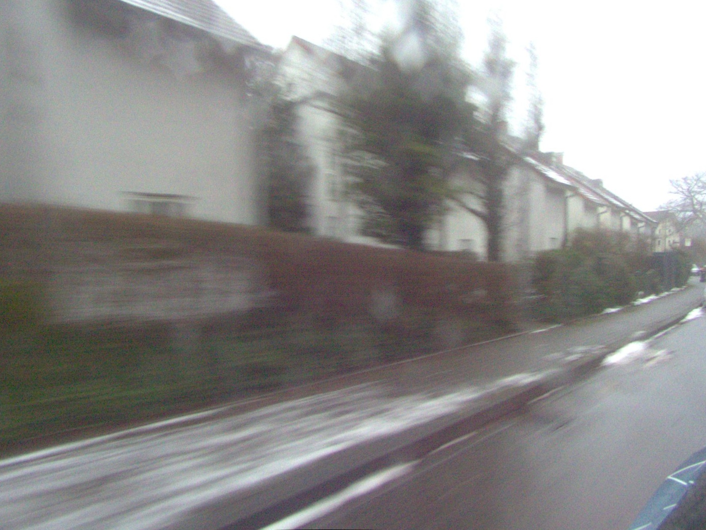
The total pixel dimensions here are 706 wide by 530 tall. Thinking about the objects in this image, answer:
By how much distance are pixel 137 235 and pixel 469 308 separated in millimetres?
6728

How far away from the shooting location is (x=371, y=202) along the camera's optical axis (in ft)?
29.7

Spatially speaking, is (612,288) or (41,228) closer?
(41,228)

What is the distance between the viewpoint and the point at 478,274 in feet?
24.2

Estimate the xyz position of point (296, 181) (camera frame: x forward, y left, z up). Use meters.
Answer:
(15.97, 2.10, 2.96)

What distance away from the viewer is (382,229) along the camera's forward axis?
26.2 ft

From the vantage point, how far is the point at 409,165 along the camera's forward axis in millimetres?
8056

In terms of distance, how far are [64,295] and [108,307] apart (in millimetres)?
364

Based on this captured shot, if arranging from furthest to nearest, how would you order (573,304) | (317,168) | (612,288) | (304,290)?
1. (317,168)
2. (612,288)
3. (573,304)
4. (304,290)

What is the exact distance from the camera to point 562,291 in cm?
1026

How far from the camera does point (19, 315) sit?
297cm

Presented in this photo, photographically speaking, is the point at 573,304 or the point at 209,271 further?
the point at 573,304

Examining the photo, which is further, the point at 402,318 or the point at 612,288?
the point at 612,288

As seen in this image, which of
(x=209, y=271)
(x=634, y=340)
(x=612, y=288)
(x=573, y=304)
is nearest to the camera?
(x=209, y=271)

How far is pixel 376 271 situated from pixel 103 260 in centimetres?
329

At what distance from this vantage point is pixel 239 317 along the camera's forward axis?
4407 mm

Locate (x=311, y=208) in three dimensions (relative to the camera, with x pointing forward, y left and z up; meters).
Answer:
(15.99, 1.53, 1.99)

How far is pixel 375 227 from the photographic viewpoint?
8237 mm

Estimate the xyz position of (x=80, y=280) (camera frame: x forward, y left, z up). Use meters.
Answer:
(3.37, 2.17, -0.12)

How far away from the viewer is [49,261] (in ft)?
10.3

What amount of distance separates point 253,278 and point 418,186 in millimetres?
4256

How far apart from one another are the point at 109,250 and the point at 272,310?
6.18 feet

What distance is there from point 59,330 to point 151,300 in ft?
2.27
